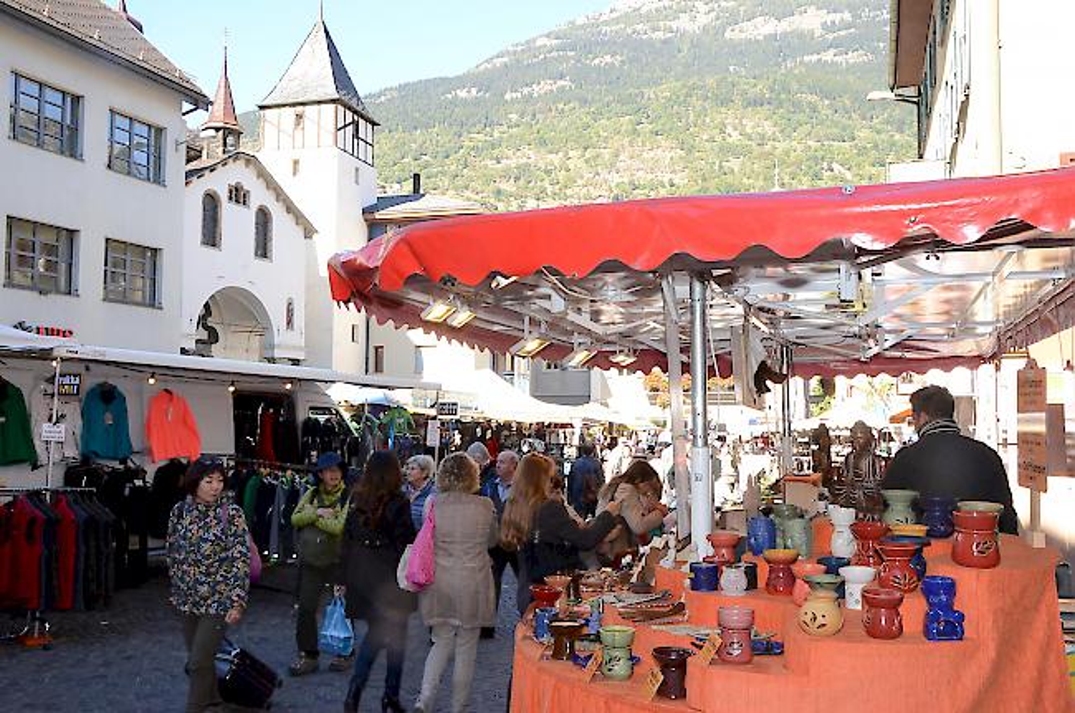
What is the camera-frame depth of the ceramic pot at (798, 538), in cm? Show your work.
Opposite edges: (801, 517), (801, 558)
Real size across the line of sight ≈ 18.3 cm
Size in the image = 558 − 517 = 41 px
Focal length ≈ 1070 px
Depth = focal length × real size / size in the image = 1070 × 18.3 / 41 = 477.6 cm
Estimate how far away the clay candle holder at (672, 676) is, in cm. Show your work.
Opposite edges: (671, 645), (671, 700)
Real size across the line of sight ≈ 20.0 cm
Size in the image = 700 − 645 = 55 px
Depth = focal length × real size / size in the image = 1070 × 20.0 / 55 = 389.1 cm
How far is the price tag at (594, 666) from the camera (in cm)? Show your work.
Opposite edges: (596, 648), (591, 681)
Real size across the line of sight ≈ 13.4 cm
Size in the image = √((596 − 591)² + (681 − 648)²) = 33 px
Depth = focal length × real size / size in the image = 1070 × 13.4 / 33 = 434.5 cm
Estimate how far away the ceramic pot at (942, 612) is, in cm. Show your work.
Opposite edges: (941, 575), (944, 641)
Real size across the line of sight ≈ 23.0 cm
Size in the image = √((944 − 941)² + (641 − 575)²) = 66 px
Depth = focal length × real size / size in the image = 1070 × 23.0 / 66 = 372.9 cm
